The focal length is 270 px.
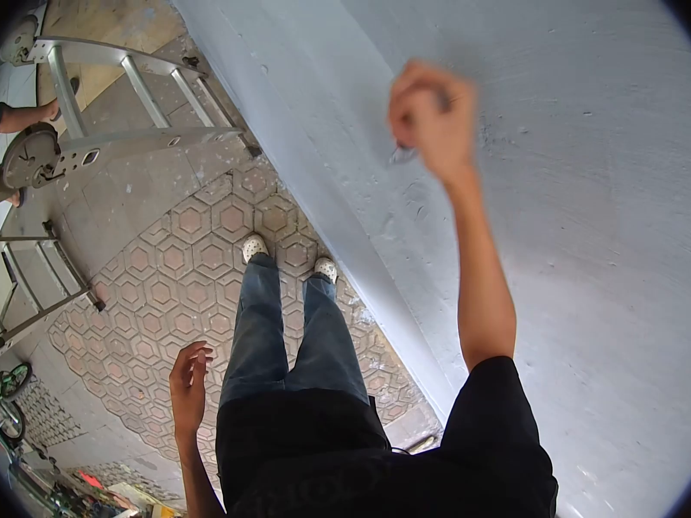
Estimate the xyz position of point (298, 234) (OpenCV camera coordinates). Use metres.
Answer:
(-0.214, -0.113, 1.201)

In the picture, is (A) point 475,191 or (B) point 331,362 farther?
(B) point 331,362

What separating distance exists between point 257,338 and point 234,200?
2.250 ft

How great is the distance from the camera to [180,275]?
42.37 inches

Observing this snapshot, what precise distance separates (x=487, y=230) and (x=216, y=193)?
3.602 feet

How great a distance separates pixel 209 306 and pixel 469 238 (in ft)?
4.061

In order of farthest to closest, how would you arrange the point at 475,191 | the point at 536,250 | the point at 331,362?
1. the point at 331,362
2. the point at 536,250
3. the point at 475,191

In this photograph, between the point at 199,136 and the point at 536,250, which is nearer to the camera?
the point at 536,250

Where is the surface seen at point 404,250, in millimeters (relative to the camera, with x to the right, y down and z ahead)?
(98, -14, 436)

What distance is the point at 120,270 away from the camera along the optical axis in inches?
38.25

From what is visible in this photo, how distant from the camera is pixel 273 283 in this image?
995 mm

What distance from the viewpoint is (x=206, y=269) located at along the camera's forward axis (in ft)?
3.674

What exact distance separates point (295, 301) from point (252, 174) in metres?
0.636

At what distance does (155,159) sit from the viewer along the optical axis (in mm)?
886

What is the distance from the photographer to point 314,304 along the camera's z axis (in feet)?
3.094

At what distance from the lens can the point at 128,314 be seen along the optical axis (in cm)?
102.9

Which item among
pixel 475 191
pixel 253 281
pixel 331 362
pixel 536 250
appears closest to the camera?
pixel 475 191

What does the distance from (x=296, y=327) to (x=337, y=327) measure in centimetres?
63.4

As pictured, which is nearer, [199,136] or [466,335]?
[466,335]

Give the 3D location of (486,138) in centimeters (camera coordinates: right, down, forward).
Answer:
(16.4, -14.2, 25.7)

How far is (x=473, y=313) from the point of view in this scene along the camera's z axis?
0.902 ft

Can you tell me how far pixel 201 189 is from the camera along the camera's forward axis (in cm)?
101.2

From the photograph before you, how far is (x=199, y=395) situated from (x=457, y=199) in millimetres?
411
